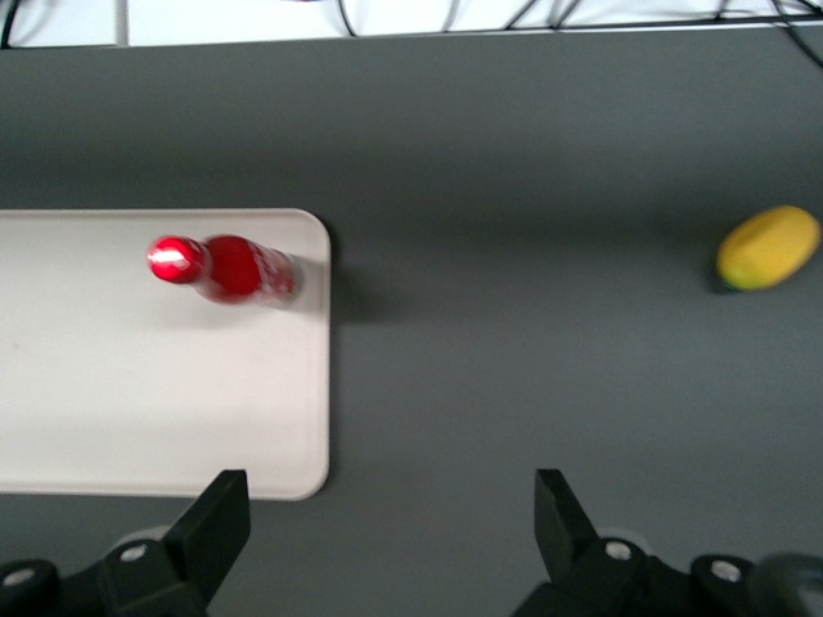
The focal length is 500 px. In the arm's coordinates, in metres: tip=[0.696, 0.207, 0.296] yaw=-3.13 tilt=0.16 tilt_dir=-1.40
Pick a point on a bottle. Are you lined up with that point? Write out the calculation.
Bottle: pixel (229, 269)
Going straight down, the gripper lands at: (418, 377)
Offset right in the image ≈ -0.120 m
Offset up in the image ≈ 0.087 m
Image right, in the arm's axes = (cos(yaw), sin(yaw)) = (cos(-3.13), sin(-3.13)) = (-1.000, -0.012)
Image up, in the arm's axes = (-sin(yaw), cos(yaw)) = (0.012, -1.000)
Move = offset right × image right + offset up × image up = -0.120 × (-1.000, -0.012) + 0.087 × (0.012, -1.000) = (0.121, -0.086) m
New position = tip + move = (0.696, 0.207) + (0.121, -0.086) = (0.817, 0.121) m
Distance to move = √(0.121² + (-0.086)²) = 0.148 m
Lined up (within 0.02 m)? 0.148 ≥ 0.02, so no
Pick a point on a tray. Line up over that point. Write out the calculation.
Tray: pixel (142, 386)
Going straight down, the gripper lands at: (418, 377)
Offset right in the image ≈ -0.264 m
Offset up in the image ≈ -0.006 m
Image right, in the arm's axes = (cos(yaw), sin(yaw)) = (cos(-3.13), sin(-3.13)) = (-1.000, -0.012)
Image up, in the arm's axes = (-sin(yaw), cos(yaw)) = (0.012, -1.000)
Move = offset right × image right + offset up × image up = -0.264 × (-1.000, -0.012) + (-0.006) × (0.012, -1.000) = (0.264, 0.009) m
New position = tip + move = (0.696, 0.207) + (0.264, 0.009) = (0.960, 0.216) m
Distance to move = √(0.264² + 0.009²) = 0.264 m
Lined up already (within 0.02 m)? 0.264 ≥ 0.02, so no
